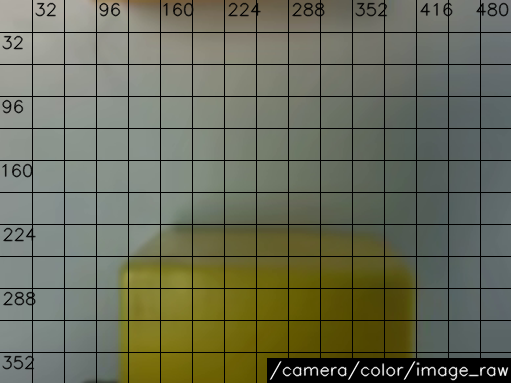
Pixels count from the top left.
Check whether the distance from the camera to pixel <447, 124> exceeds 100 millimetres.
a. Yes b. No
a.
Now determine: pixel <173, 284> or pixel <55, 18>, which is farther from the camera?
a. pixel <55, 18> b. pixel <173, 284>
a.
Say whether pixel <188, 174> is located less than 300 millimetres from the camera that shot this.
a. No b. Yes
b.
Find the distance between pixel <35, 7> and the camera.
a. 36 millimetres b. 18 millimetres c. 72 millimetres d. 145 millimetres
d.
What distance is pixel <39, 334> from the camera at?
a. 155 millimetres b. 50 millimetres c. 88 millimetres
a.
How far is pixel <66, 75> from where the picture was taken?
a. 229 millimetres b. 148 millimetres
b.
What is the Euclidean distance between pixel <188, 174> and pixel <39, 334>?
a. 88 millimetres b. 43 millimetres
b.
